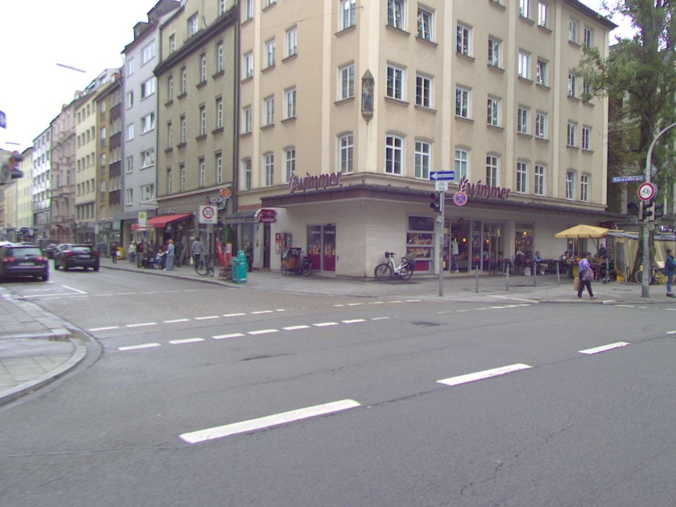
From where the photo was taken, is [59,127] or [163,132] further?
[59,127]

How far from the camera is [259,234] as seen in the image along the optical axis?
94.9 ft

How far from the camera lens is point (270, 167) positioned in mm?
28421

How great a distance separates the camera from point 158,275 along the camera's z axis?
86.8 ft

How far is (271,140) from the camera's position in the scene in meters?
28.0

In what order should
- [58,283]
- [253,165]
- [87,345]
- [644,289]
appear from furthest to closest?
[253,165], [58,283], [644,289], [87,345]

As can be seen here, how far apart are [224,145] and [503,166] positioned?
16.5 meters

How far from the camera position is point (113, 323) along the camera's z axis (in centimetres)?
1075

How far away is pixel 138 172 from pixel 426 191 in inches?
1273

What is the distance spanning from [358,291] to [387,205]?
6.20 meters

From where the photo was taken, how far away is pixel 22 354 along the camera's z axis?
7639 mm

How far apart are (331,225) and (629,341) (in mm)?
16331

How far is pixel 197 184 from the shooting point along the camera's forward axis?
35.8m

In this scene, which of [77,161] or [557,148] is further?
[77,161]

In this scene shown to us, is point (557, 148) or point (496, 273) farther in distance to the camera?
point (557, 148)

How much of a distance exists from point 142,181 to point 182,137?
28.8ft

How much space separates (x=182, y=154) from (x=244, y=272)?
51.3 ft

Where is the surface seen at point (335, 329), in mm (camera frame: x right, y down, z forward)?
(-40, 1338, 9736)

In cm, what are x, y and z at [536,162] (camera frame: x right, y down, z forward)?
(1122, -491, 2914)

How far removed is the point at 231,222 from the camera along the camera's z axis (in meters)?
29.9

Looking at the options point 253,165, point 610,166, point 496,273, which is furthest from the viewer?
point 610,166

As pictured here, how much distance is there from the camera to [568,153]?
3097 centimetres

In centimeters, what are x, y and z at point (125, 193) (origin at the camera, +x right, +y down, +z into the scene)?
(-1916, -520, 4905)
